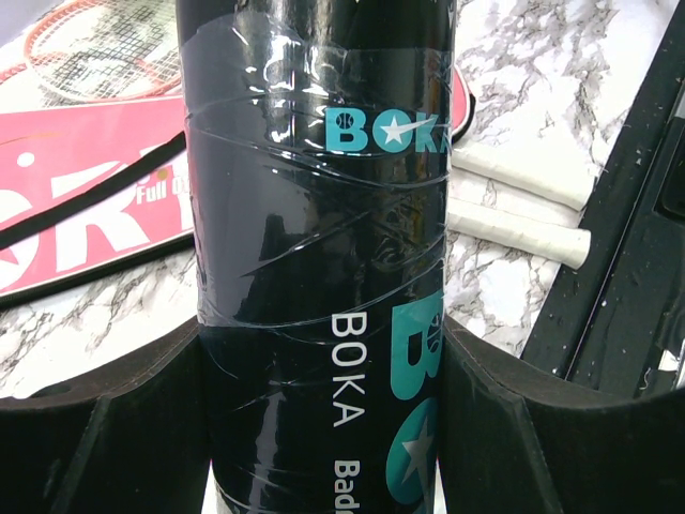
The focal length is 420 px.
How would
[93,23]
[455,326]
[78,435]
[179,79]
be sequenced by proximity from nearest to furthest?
[78,435] < [455,326] < [179,79] < [93,23]

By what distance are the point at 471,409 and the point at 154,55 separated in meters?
0.547

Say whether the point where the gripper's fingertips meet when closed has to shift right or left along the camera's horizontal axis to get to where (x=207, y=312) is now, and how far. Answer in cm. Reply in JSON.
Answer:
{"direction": "left", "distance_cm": 2.6}

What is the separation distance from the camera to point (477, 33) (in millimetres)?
451

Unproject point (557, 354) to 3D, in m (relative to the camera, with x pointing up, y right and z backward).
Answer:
(-0.068, 0.155, -0.305)

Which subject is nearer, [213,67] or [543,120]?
[213,67]

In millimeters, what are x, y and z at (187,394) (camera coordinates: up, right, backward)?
(-33, -39, -103)

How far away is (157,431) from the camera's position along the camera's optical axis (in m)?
0.088

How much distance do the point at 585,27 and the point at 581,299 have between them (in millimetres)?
310

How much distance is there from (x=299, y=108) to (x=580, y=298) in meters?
0.314

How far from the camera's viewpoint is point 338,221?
81 mm

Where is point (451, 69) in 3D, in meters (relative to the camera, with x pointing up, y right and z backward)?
(0.042, 0.023, -0.090)

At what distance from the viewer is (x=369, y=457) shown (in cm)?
9.5

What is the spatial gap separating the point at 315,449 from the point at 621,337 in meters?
0.297

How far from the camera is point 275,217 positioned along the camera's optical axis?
0.268ft

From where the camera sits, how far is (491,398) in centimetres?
7.7

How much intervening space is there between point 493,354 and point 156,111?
0.422m

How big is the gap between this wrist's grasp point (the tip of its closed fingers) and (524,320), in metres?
0.219

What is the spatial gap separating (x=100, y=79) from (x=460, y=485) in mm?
556

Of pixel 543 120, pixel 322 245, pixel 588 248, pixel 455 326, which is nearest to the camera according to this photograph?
pixel 322 245

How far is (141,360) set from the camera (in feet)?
0.309

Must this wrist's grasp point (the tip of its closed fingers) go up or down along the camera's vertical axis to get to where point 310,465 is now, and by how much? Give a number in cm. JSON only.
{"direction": "down", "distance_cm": 2.7}

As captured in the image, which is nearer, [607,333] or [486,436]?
[486,436]

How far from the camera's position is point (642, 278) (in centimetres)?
32.0

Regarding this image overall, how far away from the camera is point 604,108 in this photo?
39.1 cm

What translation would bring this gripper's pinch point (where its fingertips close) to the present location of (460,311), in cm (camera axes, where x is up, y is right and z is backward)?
(-1.9, 9.5, -17.4)

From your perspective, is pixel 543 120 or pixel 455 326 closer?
pixel 455 326
